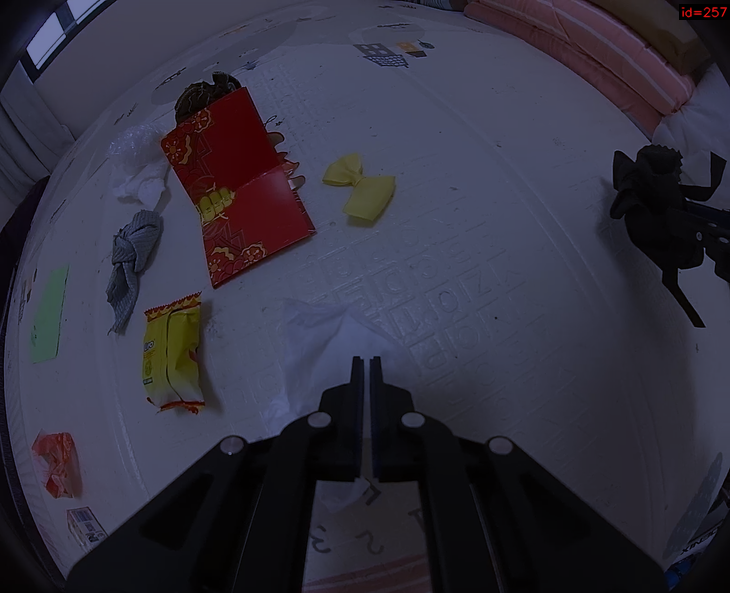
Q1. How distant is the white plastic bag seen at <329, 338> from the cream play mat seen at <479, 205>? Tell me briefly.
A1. Somewhere around 143 mm.

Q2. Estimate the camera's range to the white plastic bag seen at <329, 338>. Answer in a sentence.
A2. It's 158 mm away.

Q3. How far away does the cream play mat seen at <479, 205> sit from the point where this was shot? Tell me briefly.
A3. Roughly 190 mm.

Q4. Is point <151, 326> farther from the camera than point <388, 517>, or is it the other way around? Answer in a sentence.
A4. The more distant is point <151, 326>.

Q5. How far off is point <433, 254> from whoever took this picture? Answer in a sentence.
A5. I'd estimate 179 mm.

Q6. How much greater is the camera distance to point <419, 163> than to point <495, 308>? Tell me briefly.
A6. Looks like 42 mm.

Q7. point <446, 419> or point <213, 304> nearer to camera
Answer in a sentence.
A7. That's point <446, 419>.

